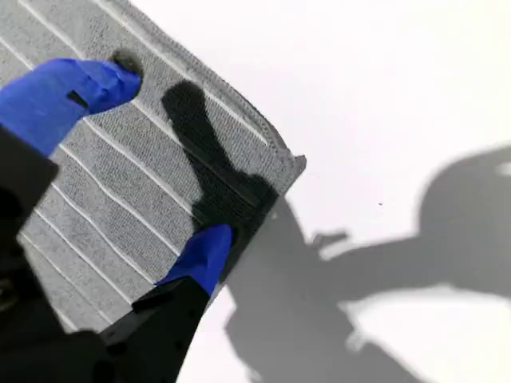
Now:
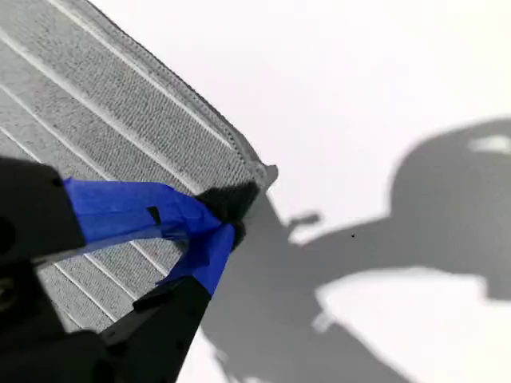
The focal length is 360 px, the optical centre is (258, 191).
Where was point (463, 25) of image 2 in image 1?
out of view
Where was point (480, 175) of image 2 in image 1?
out of view
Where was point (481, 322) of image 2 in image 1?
out of view
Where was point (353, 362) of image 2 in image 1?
out of view
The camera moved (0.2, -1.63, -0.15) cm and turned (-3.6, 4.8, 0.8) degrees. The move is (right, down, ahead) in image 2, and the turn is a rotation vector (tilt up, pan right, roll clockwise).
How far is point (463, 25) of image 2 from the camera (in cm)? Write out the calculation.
Same point in image 1: out of view, so can't triangulate
Estimated depth ≈ 11.3 cm
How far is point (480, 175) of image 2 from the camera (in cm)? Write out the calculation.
Same point in image 1: out of view, so can't triangulate
Estimated depth ≈ 12.5 cm
